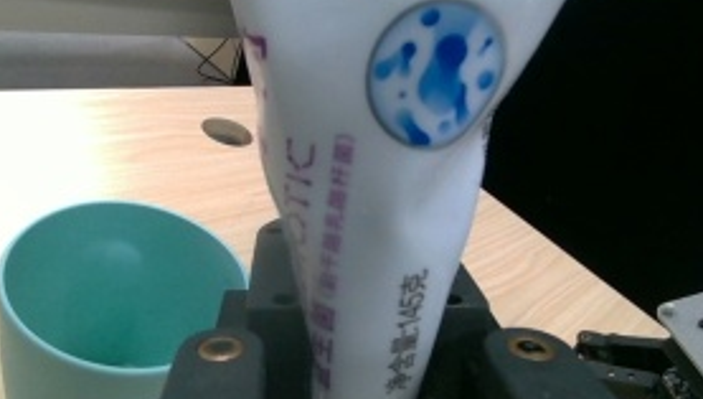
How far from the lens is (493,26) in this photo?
0.053 metres

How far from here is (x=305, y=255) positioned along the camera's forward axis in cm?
6.6

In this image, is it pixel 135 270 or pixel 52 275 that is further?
pixel 135 270

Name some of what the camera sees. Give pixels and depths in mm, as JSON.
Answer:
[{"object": "white tube", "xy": [381, 176], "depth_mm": 58}, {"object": "teal mug", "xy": [107, 316], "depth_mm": 241}]

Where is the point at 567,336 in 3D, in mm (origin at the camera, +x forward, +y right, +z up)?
(459, 173, -111)

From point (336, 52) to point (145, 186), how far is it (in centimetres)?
37.7

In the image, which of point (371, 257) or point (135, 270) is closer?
point (371, 257)

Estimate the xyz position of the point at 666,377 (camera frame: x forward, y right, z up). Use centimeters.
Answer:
(30.6, 16.6, -9.5)

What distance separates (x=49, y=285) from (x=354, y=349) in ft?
0.615

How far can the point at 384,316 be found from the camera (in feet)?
0.224

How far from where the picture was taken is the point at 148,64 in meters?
1.898

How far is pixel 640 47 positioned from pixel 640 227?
1.128ft

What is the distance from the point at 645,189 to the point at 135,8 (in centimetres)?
137.8

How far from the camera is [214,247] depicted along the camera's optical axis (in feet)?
0.734

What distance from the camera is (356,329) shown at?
0.227 feet

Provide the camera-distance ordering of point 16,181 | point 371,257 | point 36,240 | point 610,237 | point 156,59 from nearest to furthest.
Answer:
point 371,257
point 36,240
point 16,181
point 610,237
point 156,59

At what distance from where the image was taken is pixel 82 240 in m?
0.216

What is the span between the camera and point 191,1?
5.573ft
